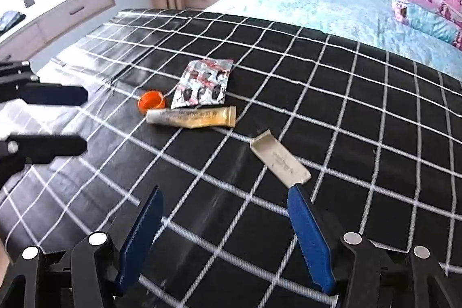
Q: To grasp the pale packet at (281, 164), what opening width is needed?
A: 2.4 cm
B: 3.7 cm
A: A: 2.4 cm
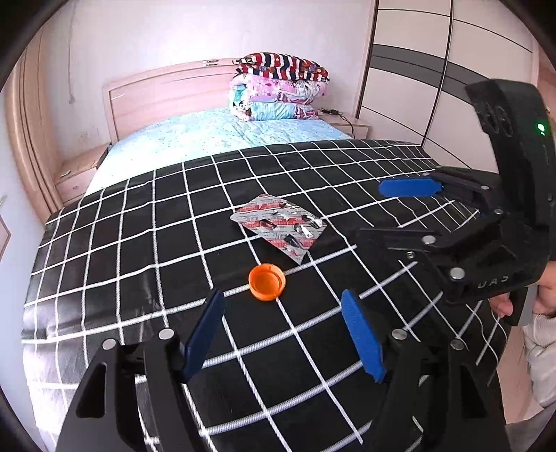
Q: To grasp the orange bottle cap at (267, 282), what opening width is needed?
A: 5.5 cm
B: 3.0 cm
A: B: 3.0 cm
